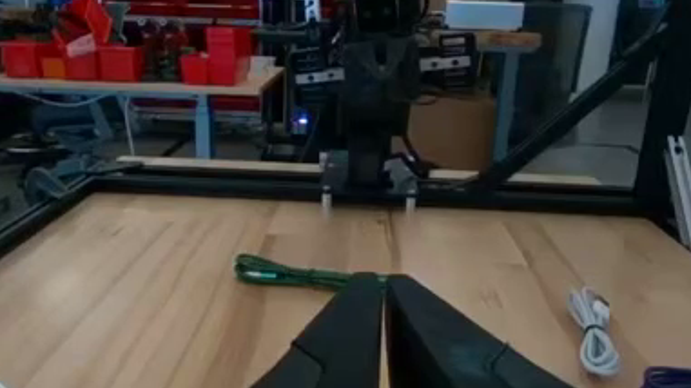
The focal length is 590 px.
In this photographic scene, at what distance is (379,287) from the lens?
3.97 inches

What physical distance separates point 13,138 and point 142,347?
12.863 ft

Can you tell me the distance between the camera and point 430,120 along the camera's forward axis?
2.434 metres

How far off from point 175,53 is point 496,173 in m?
1.969

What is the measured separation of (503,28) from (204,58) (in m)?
1.151

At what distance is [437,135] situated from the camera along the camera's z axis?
244.8 cm

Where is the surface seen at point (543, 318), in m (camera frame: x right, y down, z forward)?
(0.168, 0.106, 0.499)

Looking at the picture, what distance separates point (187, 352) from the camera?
42.8 centimetres

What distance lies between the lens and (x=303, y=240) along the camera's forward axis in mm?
644

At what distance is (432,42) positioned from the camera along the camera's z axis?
1.925 feet

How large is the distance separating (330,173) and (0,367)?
471mm

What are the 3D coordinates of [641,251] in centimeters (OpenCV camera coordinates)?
(33.0, 6.4, 65.6)

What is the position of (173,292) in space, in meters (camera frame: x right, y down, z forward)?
(-0.152, 0.087, 0.516)

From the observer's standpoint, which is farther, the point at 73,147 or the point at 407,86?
the point at 73,147

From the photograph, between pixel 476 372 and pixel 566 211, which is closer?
pixel 476 372

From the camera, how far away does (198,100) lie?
2.353 meters

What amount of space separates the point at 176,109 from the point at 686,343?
4.433m

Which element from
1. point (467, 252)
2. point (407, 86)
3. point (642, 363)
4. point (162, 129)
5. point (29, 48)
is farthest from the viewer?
point (162, 129)

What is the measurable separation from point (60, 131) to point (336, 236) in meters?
3.532

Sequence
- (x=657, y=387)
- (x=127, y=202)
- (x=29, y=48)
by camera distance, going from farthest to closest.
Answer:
(x=29, y=48) > (x=127, y=202) > (x=657, y=387)

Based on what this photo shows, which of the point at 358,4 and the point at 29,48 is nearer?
the point at 358,4

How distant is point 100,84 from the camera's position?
2.305 meters

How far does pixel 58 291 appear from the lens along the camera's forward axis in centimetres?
51.2
